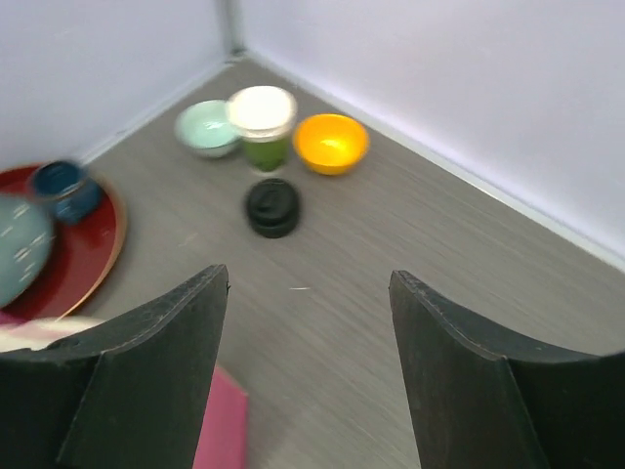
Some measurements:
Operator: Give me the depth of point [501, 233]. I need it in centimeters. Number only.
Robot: 59.7
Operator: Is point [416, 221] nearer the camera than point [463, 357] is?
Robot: nope
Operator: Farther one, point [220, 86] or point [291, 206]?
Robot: point [220, 86]
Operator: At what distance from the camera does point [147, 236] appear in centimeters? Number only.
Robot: 58.4
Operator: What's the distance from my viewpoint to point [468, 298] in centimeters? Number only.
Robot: 54.2
